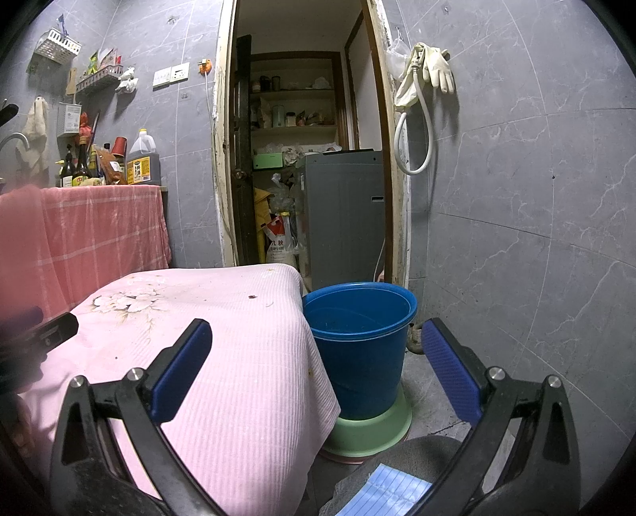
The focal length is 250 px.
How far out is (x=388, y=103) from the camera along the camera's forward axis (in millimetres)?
872

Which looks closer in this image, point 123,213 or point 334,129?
point 123,213

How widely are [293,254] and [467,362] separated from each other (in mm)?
1839

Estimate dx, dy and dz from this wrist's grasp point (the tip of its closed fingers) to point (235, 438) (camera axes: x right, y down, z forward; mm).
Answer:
(-62, 109, 14)

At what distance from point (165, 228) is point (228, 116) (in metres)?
0.51

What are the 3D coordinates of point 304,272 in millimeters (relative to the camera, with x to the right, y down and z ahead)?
(-60, 137, 1629)

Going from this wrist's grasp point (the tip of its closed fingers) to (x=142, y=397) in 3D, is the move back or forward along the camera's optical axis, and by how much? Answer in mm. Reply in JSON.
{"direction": "back", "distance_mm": 77}

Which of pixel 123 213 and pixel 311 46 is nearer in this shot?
pixel 123 213

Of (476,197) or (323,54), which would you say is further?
(323,54)

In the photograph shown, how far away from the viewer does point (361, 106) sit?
1.67 metres

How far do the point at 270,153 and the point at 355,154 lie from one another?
103.9cm

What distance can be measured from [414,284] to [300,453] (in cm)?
97.7

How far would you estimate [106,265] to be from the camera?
1.499ft

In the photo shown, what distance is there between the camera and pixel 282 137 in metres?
2.02

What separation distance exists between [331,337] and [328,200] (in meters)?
0.97

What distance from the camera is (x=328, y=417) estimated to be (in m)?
0.31

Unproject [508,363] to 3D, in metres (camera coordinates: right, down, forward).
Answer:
(0.572, 0.327, 0.490)

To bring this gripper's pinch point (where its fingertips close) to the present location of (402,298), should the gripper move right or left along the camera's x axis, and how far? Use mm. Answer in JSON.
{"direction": "right", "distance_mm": 205}

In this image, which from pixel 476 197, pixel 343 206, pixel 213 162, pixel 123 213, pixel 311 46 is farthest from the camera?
pixel 311 46

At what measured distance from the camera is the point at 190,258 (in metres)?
0.90

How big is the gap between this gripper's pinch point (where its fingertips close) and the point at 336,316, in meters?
0.53

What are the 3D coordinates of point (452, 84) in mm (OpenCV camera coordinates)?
(476, -574, 585)

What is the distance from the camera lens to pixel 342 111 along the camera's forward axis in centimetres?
193.3

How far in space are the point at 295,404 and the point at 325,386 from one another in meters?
0.13

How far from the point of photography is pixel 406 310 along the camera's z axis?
0.49m

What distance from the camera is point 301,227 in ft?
5.09

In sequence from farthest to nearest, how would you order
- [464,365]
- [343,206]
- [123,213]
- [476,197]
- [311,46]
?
[311,46] > [343,206] > [476,197] > [123,213] > [464,365]
